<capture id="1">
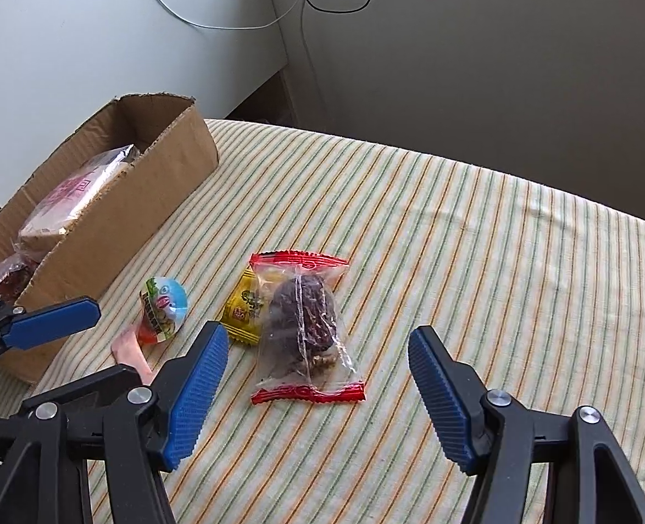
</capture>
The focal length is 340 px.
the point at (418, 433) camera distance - 14.0 cm
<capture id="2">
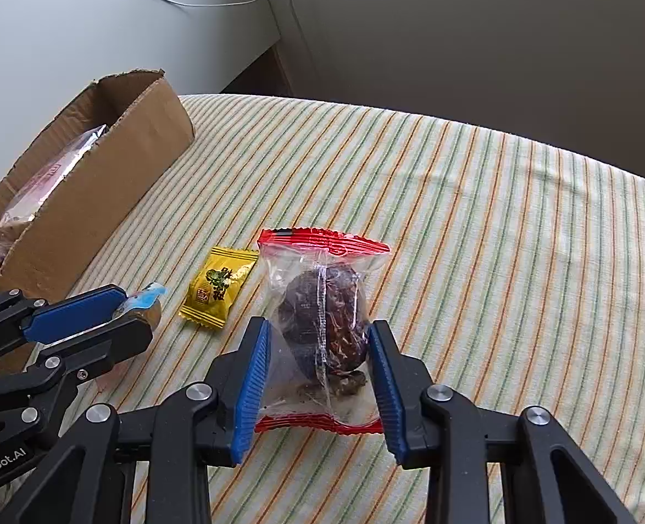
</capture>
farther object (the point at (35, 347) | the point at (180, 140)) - the point at (180, 140)
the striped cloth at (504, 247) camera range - 14.7 cm
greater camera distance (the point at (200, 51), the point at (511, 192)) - the point at (200, 51)
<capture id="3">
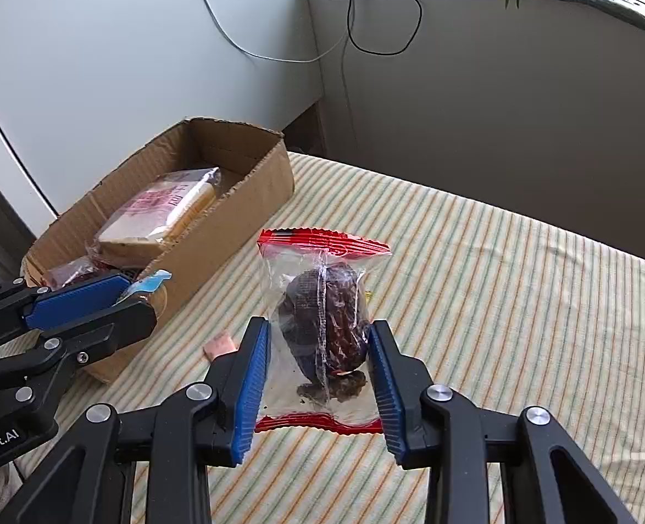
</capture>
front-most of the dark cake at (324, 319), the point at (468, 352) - the dark cake at (324, 319)
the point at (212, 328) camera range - 24.7 cm
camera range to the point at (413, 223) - 28.4 cm
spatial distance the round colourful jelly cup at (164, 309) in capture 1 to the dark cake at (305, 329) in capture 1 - 8.7 cm
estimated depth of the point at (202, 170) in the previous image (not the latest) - 22.3 cm
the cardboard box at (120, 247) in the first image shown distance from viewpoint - 21.6 cm
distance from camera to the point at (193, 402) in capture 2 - 7.4 cm
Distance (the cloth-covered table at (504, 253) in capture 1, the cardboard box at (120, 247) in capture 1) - 25.8 cm
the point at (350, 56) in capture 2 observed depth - 57.3 cm
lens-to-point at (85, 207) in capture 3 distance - 29.5 cm
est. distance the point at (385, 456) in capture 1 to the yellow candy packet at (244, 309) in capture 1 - 10.6 cm
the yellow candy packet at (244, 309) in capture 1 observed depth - 18.1 cm
